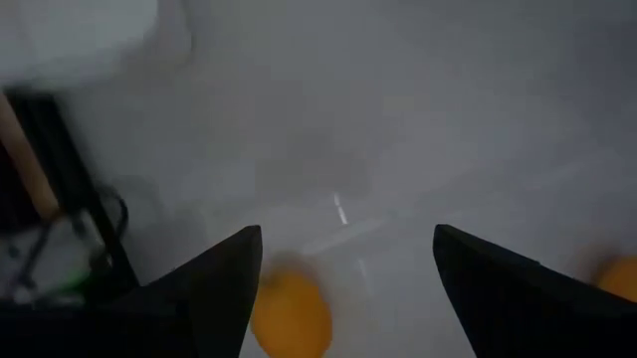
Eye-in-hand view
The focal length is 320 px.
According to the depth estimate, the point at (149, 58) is 0.266 m from the camera.
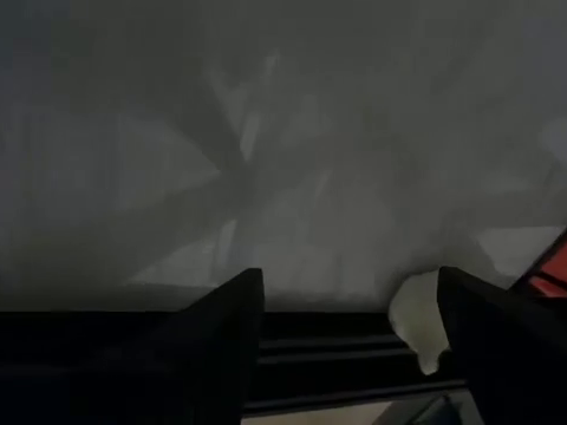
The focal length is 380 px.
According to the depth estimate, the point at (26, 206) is 0.126 m from the camera.
